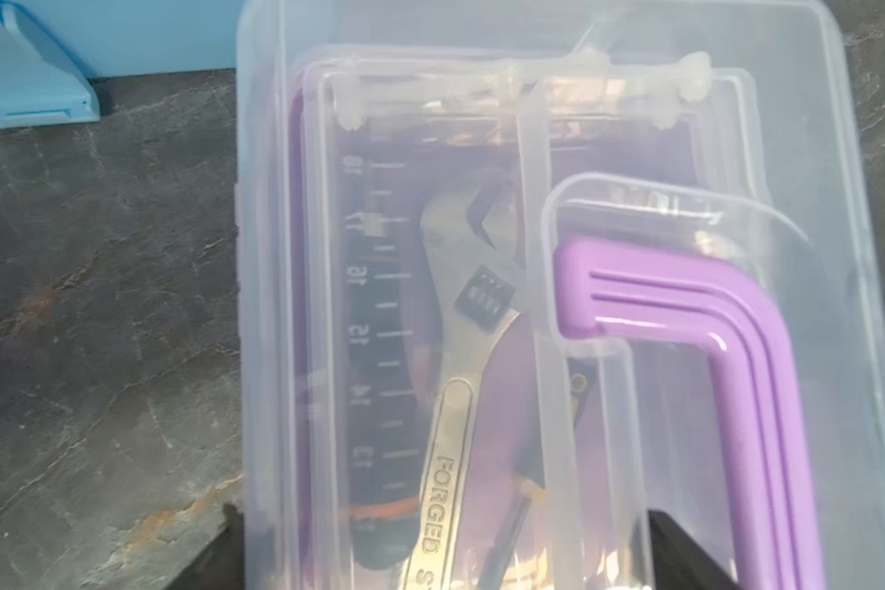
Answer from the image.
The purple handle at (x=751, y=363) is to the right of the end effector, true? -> Yes.
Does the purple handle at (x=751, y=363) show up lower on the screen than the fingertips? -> No.
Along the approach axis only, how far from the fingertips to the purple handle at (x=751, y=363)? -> 15 mm.
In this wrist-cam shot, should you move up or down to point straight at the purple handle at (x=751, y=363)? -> Up.
